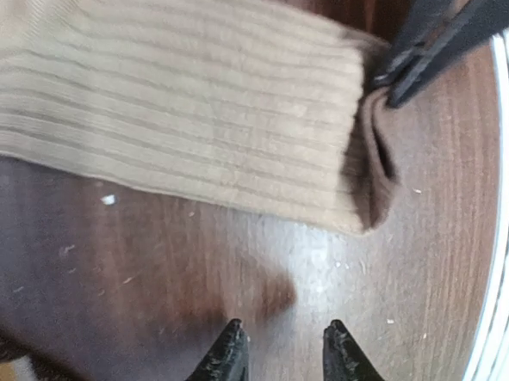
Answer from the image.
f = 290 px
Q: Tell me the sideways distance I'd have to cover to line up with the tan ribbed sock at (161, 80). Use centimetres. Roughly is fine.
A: left 4 centimeters
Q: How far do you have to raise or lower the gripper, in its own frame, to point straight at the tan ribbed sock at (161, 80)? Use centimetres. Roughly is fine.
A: up 8 centimeters
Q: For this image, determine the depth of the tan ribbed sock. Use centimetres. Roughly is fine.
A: 9 centimeters
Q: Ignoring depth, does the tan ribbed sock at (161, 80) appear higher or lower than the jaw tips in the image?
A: higher
